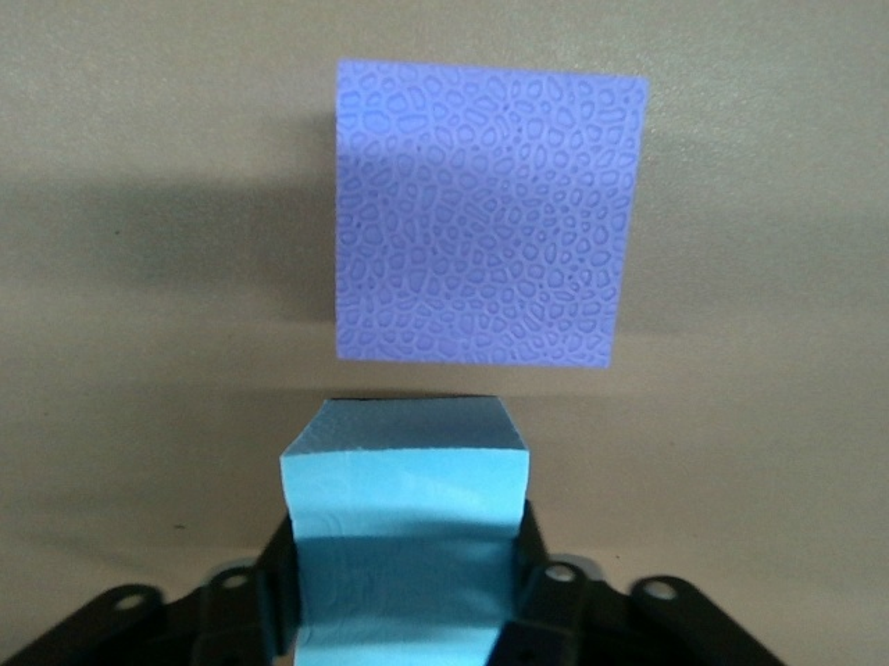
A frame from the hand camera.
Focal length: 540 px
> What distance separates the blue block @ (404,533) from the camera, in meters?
About 0.129 meters from the camera.
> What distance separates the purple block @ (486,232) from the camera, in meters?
About 0.105 meters from the camera.
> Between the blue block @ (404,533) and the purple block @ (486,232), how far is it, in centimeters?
Looks like 7.4 centimeters.
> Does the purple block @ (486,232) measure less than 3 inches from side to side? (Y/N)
Y
